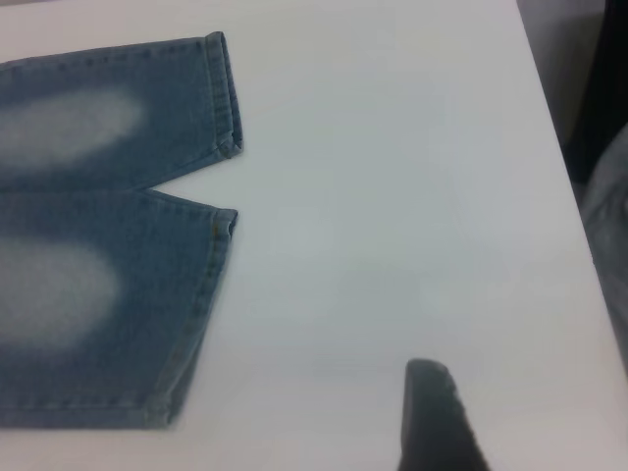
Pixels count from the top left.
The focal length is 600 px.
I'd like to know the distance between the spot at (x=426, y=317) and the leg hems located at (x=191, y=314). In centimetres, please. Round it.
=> Straight-line distance, the spot at (x=426, y=317) to the leg hems located at (x=191, y=314): 18 cm.
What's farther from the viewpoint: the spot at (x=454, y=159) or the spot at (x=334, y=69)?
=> From the camera's viewpoint, the farther of the spot at (x=454, y=159) and the spot at (x=334, y=69) is the spot at (x=334, y=69).
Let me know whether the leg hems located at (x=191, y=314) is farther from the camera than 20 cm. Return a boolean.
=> true
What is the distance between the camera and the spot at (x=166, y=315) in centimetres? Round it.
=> The distance between the lens and the spot at (x=166, y=315) is 47 cm.
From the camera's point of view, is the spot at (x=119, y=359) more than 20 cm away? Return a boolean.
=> true
